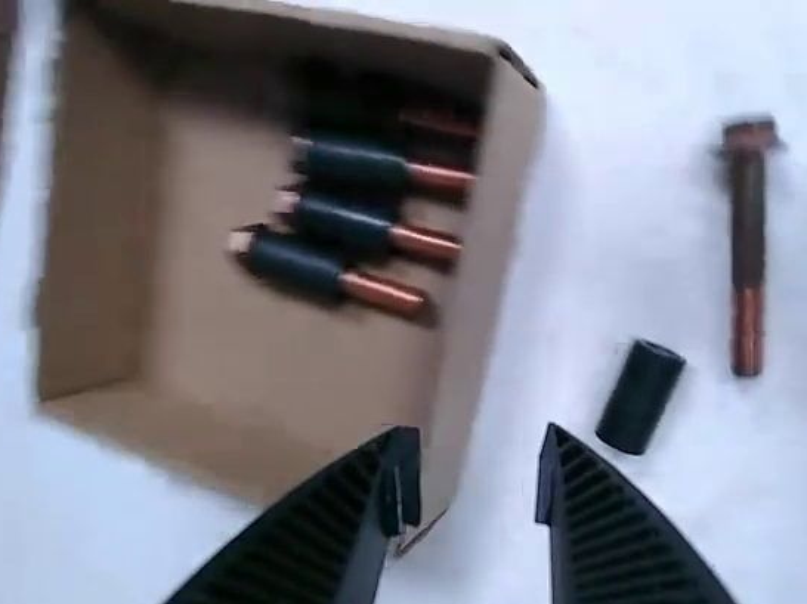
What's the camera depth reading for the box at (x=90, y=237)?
24.9 centimeters.

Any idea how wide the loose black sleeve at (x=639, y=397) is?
1.7 centimeters.

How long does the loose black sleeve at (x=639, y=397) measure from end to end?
3.7 centimeters.

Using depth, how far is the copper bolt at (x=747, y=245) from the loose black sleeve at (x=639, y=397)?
5.5 centimeters.

